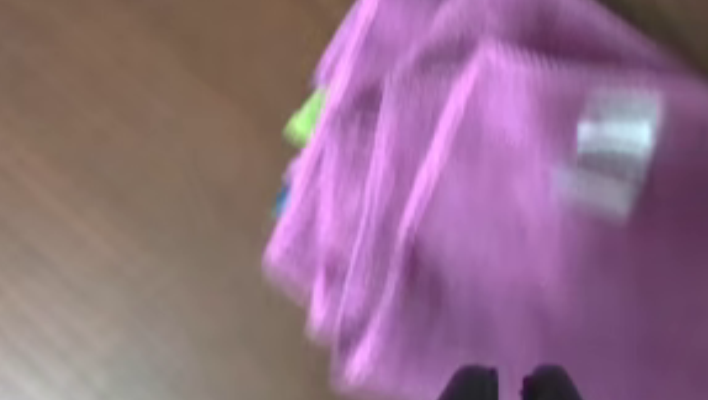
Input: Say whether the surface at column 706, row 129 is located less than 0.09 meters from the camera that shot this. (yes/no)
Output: no
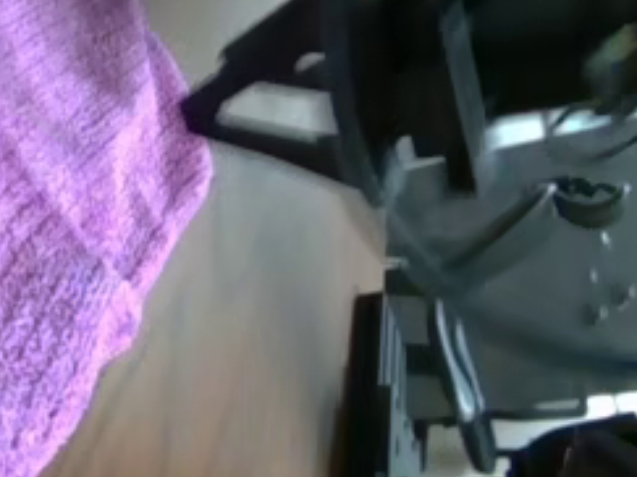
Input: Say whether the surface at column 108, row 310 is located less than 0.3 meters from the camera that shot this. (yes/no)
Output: yes
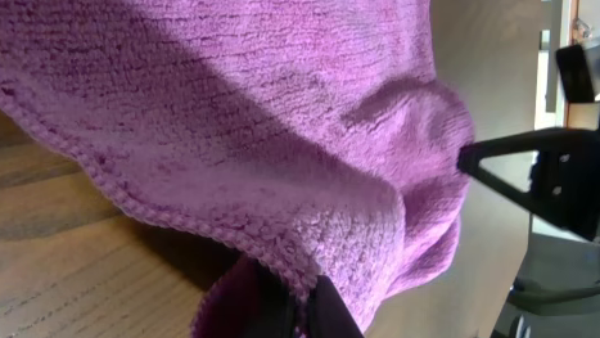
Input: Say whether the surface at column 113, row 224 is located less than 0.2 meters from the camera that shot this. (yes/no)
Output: yes
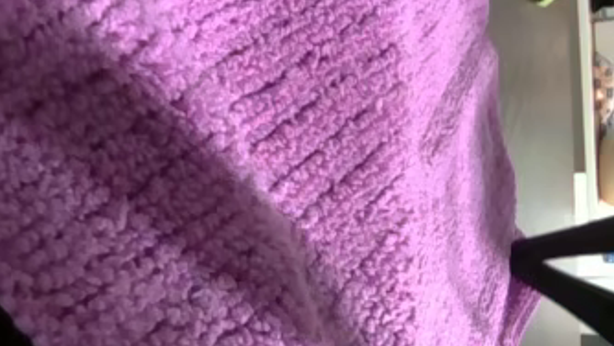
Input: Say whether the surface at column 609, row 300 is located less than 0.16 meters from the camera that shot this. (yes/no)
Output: no
